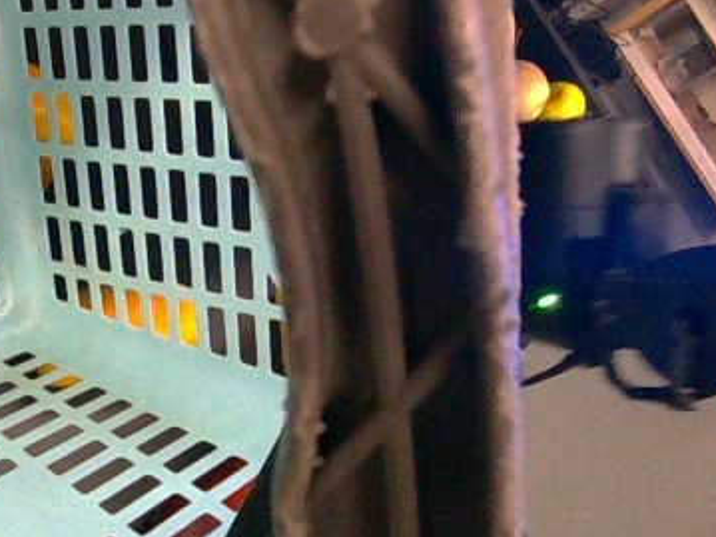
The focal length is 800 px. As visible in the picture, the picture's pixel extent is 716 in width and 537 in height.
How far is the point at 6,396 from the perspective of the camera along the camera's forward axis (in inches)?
11.74

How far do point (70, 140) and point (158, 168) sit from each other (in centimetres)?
4.7

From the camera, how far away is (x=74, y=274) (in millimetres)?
326

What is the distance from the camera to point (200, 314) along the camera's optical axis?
307mm

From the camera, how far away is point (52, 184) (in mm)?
315

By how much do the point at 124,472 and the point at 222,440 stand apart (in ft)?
0.120

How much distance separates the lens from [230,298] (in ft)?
0.968

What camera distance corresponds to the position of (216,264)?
301 millimetres

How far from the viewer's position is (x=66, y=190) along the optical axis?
0.313m

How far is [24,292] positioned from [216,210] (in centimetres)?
11.0

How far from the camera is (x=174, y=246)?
11.71 inches

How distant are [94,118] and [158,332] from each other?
0.087 m

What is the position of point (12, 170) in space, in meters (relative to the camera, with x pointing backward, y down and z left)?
(-0.318, -0.041, 0.143)

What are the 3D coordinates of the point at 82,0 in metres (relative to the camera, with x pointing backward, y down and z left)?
(-0.280, -0.097, 0.100)

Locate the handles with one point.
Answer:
(373,272)
